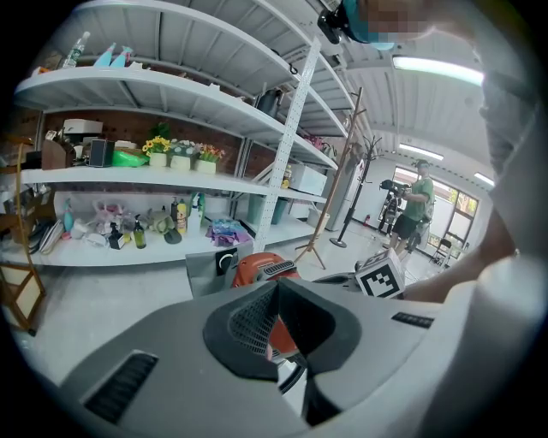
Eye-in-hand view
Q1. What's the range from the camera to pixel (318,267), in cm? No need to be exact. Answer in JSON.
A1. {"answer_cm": 121}

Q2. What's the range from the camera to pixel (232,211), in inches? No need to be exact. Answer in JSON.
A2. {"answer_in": 54}

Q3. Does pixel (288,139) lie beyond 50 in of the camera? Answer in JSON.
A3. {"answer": false}

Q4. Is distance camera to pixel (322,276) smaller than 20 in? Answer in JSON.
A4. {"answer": false}

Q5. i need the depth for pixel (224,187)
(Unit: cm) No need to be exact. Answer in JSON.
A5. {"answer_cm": 67}

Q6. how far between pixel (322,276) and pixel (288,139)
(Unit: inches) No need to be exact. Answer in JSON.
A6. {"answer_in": 45}

